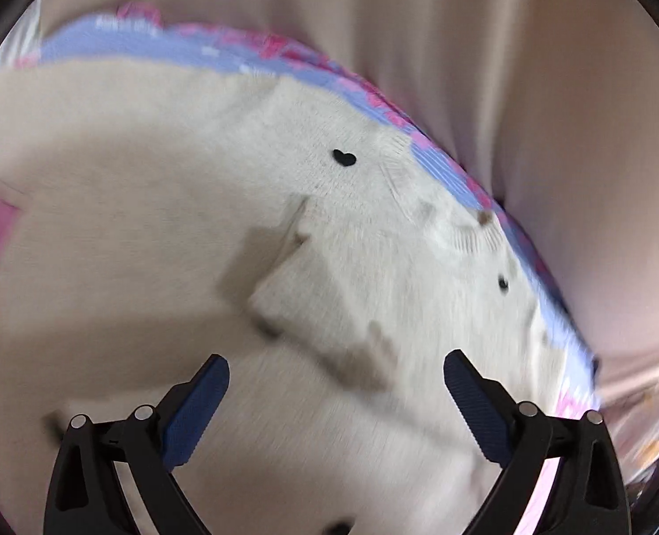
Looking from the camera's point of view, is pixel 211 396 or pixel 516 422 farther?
pixel 211 396

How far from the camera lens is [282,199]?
19.4 centimetres

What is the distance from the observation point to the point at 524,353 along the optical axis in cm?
26.0

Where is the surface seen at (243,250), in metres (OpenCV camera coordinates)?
(-0.054, -0.011, 0.165)

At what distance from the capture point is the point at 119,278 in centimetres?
12.1

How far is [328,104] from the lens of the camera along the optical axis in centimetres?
27.7

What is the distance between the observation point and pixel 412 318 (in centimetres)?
20.9

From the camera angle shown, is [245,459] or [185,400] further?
[245,459]

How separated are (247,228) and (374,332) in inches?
4.43

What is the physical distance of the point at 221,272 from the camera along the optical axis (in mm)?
153

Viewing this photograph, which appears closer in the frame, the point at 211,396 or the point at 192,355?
the point at 211,396

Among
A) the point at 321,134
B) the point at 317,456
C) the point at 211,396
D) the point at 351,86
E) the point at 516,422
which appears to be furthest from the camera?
the point at 351,86

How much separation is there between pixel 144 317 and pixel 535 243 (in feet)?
1.743

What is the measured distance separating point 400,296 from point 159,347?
174mm

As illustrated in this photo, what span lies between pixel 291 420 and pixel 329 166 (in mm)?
200

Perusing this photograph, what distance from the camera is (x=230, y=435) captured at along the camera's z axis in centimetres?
11.9

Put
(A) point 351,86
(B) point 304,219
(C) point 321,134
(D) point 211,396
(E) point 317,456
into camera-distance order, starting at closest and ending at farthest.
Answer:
(D) point 211,396
(E) point 317,456
(B) point 304,219
(C) point 321,134
(A) point 351,86

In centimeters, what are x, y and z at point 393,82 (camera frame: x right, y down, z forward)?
(8.9, -26.3, 31.4)

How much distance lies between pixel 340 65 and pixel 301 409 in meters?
0.415

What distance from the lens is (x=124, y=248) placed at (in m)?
0.128

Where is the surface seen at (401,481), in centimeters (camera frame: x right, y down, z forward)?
(5.2, 15.6, 14.9)

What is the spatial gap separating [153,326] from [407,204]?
0.235m

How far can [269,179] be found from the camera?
0.195 metres
